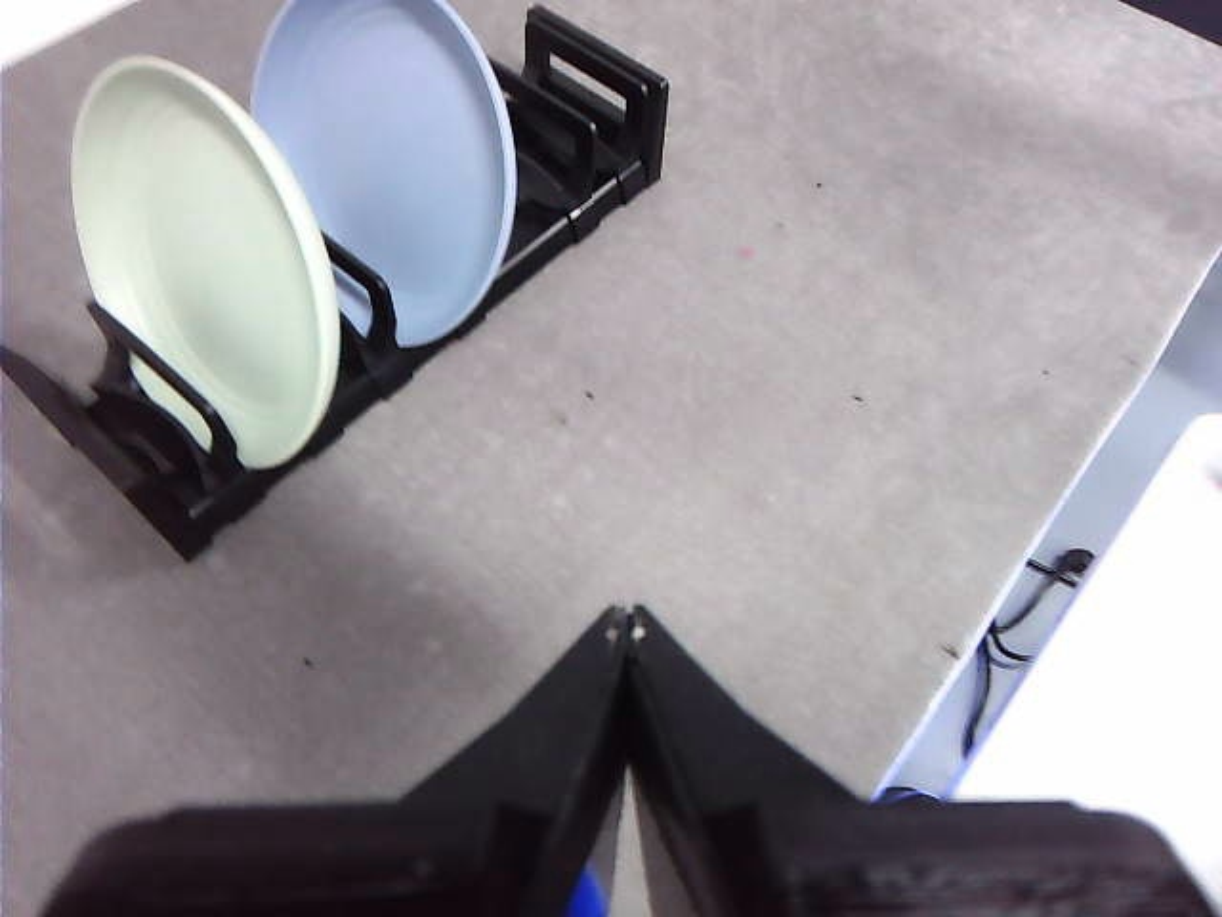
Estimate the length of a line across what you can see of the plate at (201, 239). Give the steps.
Physical span ≈ 19.2 cm
Opposite edges: (82, 106), (333, 386)
Apparent span = sqrt((333 - 82)^2 + (386 - 106)^2) = 376 px
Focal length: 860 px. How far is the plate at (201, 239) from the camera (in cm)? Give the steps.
Depth = focal length * physical span / apparent span = 860 * 19.2 / 376 = 43.9 cm
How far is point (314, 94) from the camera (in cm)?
50.1
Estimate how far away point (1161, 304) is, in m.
0.587
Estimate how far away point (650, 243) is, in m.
0.596
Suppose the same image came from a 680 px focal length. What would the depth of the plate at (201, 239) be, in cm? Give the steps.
Depth = focal length * physical span / apparent span = 680 * 19.2 / 376 = 34.7 cm
